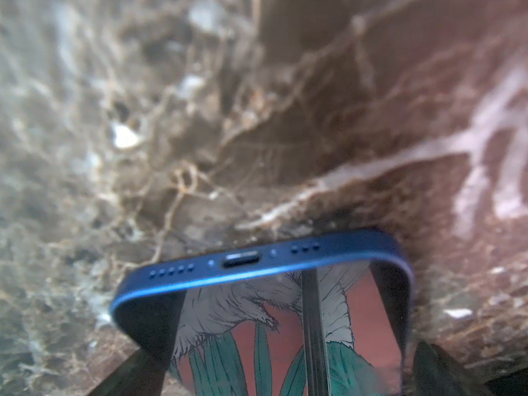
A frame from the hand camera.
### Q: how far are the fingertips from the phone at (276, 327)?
It measures 0.021 meters.

